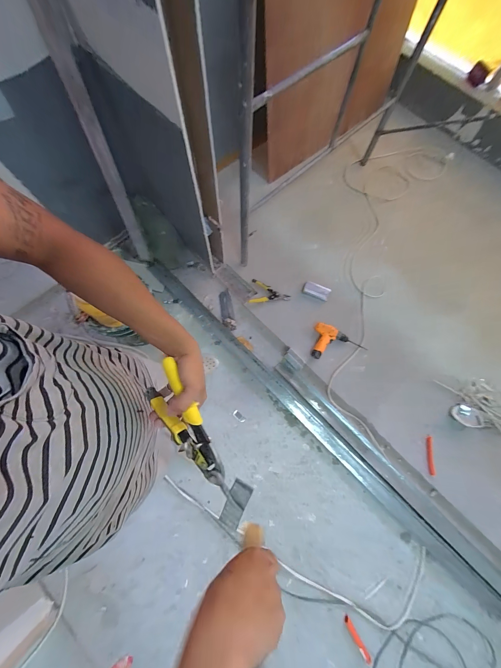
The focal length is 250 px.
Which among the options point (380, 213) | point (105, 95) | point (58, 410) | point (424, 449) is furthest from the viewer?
point (380, 213)

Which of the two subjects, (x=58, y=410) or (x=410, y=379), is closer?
(x=58, y=410)

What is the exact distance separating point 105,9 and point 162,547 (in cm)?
189.2

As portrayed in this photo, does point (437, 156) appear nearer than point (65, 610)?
No

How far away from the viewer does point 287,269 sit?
1.543 meters

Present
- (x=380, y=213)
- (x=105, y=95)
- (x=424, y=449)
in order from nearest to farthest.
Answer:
(x=105, y=95), (x=424, y=449), (x=380, y=213)

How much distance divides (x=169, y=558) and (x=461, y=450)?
4.789 ft

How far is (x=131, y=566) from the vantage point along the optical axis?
1083 millimetres

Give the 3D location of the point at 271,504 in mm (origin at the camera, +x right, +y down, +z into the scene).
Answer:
(102, 811, 1198)

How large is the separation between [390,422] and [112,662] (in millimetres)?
1560

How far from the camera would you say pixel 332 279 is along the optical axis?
1470 millimetres

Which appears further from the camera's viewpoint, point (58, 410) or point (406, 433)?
point (406, 433)

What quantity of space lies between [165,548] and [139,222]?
169.2 cm

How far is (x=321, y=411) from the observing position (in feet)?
4.331

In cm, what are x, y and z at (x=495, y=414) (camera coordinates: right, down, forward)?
(126.2, 41.4, 129.3)

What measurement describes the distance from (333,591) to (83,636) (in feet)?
3.430

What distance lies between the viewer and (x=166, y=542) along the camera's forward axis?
3.684 feet

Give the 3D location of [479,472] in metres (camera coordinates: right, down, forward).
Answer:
(1.104, 0.668, 1.210)

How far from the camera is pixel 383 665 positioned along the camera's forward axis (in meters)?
1.024

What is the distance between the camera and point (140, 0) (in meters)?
0.573

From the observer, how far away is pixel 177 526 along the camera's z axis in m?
1.149

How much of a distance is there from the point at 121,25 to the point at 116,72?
211 millimetres

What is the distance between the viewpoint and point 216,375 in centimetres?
136.1
